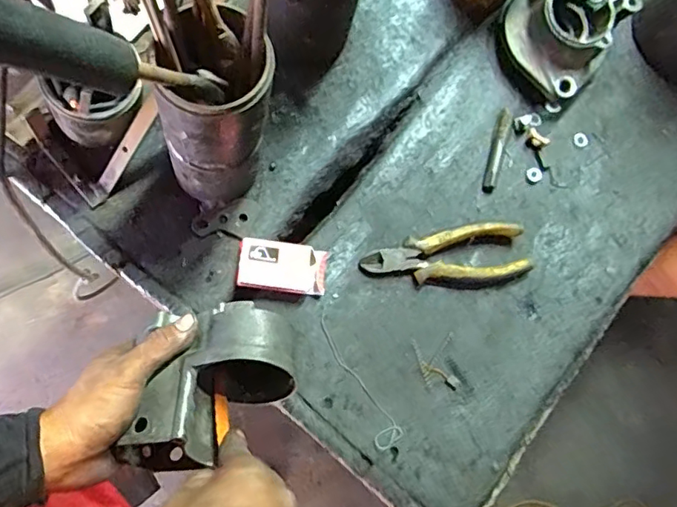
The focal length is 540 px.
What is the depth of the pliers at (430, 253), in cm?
50.1
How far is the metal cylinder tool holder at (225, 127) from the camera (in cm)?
41.9
